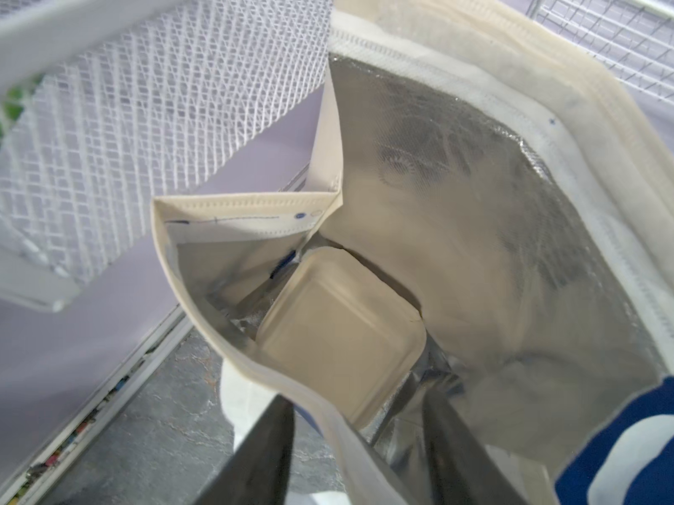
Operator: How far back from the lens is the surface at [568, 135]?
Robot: Around 10.4 cm.
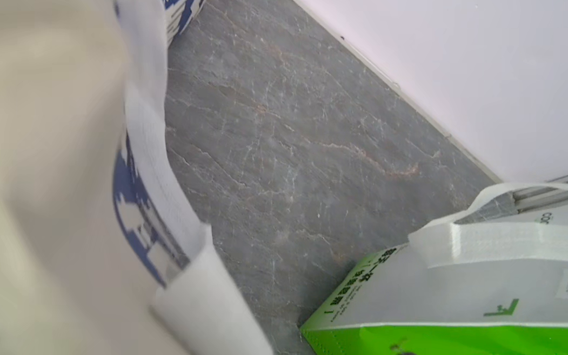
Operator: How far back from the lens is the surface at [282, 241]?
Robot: Around 39.2 cm.
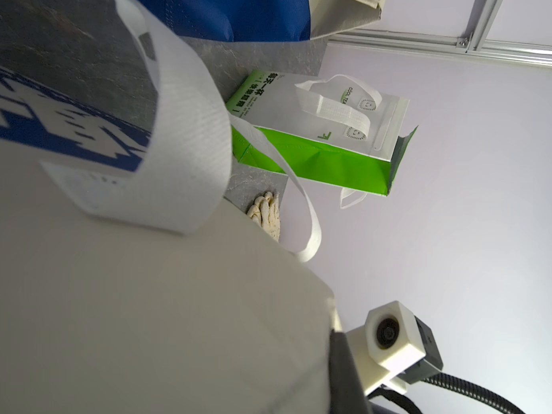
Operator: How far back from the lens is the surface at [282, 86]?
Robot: Around 41.5 cm.
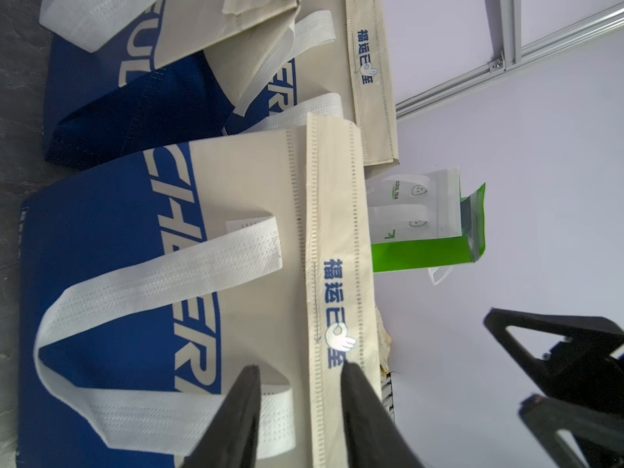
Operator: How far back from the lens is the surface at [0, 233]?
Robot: Around 20.0 cm.
